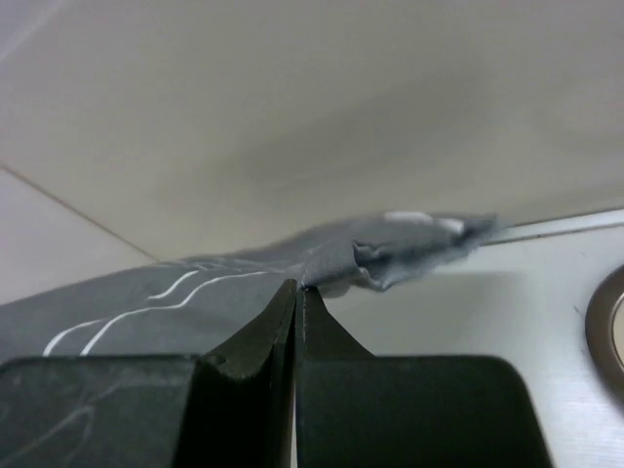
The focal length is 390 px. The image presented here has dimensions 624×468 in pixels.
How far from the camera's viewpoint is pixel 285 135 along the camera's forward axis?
545mm

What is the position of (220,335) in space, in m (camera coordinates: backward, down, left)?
(-0.234, 0.060, 0.057)

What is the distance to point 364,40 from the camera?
41.2cm

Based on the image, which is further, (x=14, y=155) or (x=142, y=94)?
(x=14, y=155)

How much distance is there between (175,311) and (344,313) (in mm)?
446

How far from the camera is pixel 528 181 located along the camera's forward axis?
523 millimetres

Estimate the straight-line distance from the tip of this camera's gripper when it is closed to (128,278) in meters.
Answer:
0.186

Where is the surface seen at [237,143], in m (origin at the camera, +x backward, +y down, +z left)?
(-0.576, -0.139, 0.114)

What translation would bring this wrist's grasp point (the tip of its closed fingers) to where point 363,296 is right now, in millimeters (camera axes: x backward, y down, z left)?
(-517, 84, -90)

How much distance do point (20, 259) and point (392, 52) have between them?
745mm

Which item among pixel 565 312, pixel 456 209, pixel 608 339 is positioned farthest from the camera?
pixel 456 209

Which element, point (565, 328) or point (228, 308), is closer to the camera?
point (228, 308)

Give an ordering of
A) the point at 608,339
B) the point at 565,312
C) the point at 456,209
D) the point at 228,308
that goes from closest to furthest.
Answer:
the point at 228,308 → the point at 608,339 → the point at 565,312 → the point at 456,209

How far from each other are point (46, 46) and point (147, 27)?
161 mm

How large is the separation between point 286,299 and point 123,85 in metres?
0.533

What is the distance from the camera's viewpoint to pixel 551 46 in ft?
1.244

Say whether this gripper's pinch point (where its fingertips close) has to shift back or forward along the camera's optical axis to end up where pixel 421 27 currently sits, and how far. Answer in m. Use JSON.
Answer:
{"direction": "forward", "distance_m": 0.241}

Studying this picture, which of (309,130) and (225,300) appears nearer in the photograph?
(225,300)

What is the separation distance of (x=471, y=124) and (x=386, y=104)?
0.350 feet

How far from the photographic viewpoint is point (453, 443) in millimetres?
29

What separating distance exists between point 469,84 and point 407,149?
0.117m

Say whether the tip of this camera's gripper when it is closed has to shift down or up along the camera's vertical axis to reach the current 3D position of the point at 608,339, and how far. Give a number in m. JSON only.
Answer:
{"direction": "down", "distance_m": 0.101}

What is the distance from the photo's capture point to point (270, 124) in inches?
20.99

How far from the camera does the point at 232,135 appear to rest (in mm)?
563

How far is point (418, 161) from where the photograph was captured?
0.535m

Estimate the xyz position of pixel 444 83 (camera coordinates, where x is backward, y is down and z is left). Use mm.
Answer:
(-434, -174, -147)

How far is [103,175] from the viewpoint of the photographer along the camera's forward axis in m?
0.708
